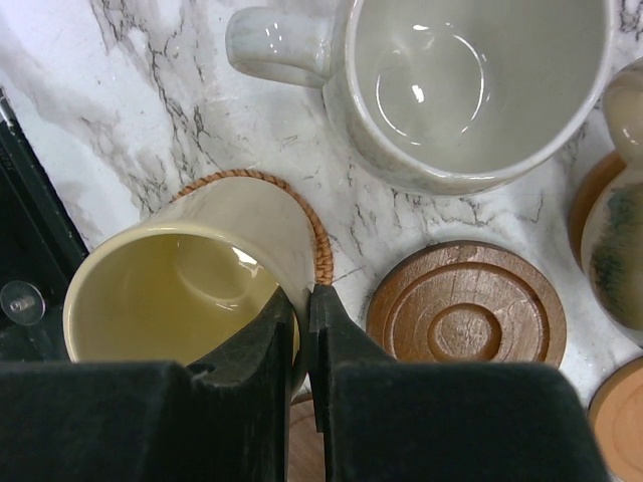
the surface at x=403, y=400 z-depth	33 millimetres
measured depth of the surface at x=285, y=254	133 millimetres
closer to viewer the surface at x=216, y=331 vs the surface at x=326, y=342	the surface at x=326, y=342
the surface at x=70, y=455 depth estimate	30 millimetres
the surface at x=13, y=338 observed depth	259 millimetres
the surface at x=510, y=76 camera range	166 millimetres
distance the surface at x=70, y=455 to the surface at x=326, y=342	63 millimetres
